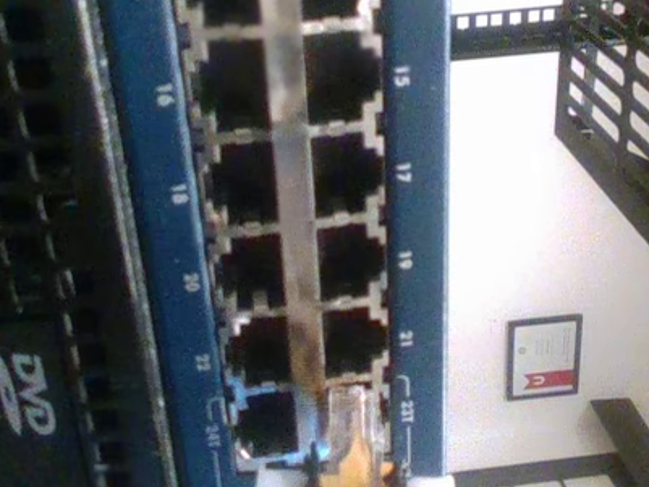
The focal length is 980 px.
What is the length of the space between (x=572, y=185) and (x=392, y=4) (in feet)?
16.871

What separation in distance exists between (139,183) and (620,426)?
6144mm

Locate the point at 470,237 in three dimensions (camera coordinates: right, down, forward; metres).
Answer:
(0.775, -0.035, 5.218)

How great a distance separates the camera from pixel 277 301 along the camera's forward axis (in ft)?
0.492

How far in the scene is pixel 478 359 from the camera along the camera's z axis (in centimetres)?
576.9

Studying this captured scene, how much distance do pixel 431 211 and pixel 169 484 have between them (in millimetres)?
58

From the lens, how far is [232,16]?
13.0 cm

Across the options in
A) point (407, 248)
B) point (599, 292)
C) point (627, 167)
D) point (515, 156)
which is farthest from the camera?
point (599, 292)

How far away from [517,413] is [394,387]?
19.866 feet

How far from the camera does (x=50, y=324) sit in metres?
0.133

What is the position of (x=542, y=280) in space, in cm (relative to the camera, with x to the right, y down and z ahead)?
(122.7, 20.9, 549.1)

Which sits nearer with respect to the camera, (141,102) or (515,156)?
(141,102)

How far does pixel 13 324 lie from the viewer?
0.132 meters

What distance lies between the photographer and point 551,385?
19.726 ft

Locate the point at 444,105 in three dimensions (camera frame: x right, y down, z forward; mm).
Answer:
(17, -19, 138)

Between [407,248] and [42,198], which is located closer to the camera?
[42,198]

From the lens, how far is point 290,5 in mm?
129

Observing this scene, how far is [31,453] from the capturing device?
0.142 m

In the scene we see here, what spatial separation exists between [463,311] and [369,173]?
5.461 meters

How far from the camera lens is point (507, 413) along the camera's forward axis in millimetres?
5998

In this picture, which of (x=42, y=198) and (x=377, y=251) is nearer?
(x=42, y=198)

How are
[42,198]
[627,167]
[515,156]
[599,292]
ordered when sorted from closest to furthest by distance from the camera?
[42,198]
[627,167]
[515,156]
[599,292]

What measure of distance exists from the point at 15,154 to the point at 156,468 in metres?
0.052
